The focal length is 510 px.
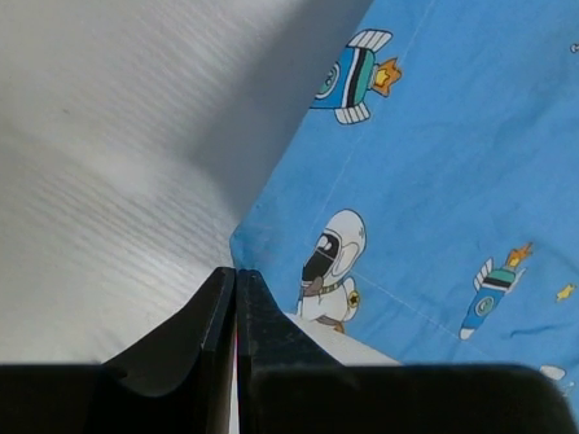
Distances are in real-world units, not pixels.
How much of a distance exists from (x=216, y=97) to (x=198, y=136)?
0.55 inches

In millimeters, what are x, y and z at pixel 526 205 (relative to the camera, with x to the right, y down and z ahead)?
(101, -5, 222)

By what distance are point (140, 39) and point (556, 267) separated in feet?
0.716

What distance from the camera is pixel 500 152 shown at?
0.203 m

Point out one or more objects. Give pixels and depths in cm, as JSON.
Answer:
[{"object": "placemat", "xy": [485, 137], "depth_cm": 19.8}]

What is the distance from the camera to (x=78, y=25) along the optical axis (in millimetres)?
137

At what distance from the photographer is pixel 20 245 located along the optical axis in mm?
161

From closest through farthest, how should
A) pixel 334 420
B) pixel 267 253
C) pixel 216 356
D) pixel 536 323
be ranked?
pixel 334 420 → pixel 216 356 → pixel 267 253 → pixel 536 323

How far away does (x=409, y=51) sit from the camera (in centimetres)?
17.3

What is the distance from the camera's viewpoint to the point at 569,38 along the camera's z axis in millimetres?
189

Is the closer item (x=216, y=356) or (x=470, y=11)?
(x=216, y=356)

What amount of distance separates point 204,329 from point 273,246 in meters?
0.098

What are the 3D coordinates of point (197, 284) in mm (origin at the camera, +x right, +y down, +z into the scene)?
(-35, 26, 192)

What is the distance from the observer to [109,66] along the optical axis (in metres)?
0.145

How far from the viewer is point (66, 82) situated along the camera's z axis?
0.468 ft

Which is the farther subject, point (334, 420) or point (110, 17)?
point (110, 17)

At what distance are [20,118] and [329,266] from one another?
0.124 m

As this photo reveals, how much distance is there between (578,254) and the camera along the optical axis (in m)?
0.254
